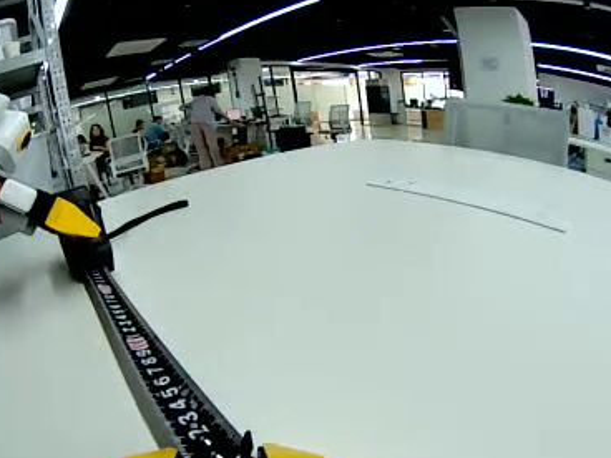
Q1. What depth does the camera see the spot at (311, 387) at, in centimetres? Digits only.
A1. 15.2

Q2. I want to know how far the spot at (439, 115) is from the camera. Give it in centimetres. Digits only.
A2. 538.1

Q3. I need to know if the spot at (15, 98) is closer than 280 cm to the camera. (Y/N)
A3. Y.

